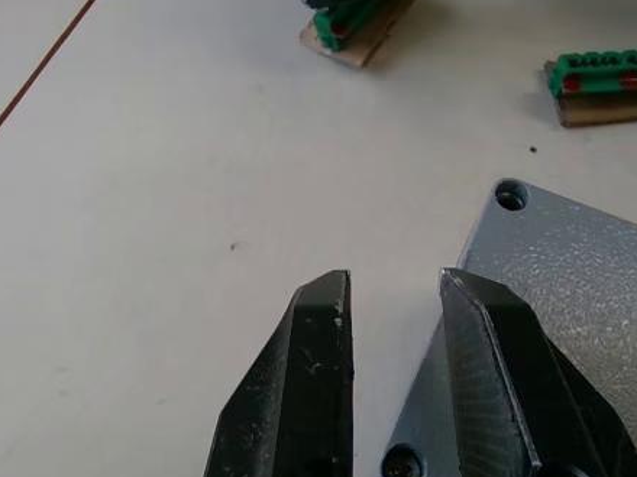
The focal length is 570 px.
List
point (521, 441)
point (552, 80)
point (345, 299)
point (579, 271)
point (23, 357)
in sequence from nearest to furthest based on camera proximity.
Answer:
point (521, 441), point (345, 299), point (579, 271), point (23, 357), point (552, 80)

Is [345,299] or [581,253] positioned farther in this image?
[581,253]

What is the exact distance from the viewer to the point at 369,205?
0.624ft

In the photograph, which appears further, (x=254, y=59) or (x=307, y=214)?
(x=254, y=59)

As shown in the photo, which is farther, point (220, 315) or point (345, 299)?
point (220, 315)

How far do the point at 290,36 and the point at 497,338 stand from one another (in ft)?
0.60

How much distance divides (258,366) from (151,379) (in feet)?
0.34

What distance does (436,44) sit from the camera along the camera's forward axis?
222 mm

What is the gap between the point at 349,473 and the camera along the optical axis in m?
0.06

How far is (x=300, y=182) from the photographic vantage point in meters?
0.20

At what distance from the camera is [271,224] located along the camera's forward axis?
0.616 feet

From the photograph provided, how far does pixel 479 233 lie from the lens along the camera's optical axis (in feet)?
0.40

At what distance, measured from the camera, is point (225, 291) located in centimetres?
17.7

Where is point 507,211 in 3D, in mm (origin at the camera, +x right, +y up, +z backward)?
(41, 6, -122)

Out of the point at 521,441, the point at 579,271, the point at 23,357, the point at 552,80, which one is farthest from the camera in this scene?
the point at 552,80

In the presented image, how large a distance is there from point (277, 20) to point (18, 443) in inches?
6.80

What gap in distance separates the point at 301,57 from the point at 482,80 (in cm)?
6.9

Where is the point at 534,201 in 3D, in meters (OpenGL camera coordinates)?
(0.047, 0.008, -0.123)

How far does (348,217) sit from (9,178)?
0.386 ft

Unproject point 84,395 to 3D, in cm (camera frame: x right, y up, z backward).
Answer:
(-6.6, -4.5, -16.4)

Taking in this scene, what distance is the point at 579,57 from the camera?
7.64 inches

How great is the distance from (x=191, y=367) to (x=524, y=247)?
100 millimetres

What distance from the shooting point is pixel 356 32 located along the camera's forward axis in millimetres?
220
